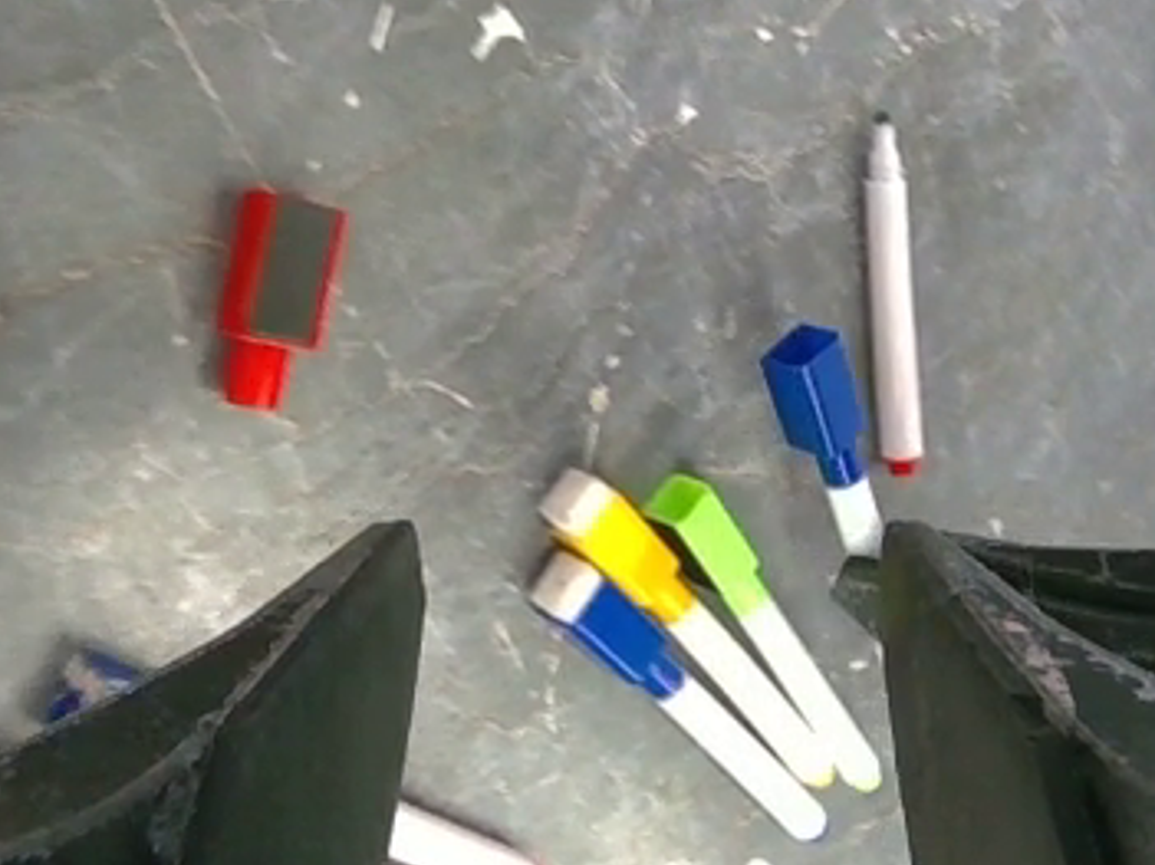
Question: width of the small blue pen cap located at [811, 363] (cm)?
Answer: Looks like 1.7 centimetres.

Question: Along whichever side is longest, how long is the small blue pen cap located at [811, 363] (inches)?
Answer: I'd put the small blue pen cap located at [811, 363] at 1.4 inches.

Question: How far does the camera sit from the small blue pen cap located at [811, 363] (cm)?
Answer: Around 24.6 centimetres.

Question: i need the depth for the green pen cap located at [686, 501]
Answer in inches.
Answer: The depth is 10.2 inches.

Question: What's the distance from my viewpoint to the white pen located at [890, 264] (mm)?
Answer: Maybe 293 millimetres.

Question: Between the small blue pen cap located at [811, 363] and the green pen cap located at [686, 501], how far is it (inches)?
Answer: My estimate is 1.5 inches.

